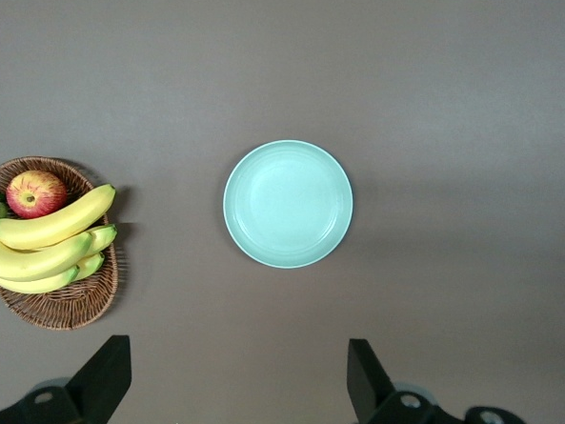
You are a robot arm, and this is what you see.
measured fingertip distance to the mint-green plate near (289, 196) = 43.5 cm
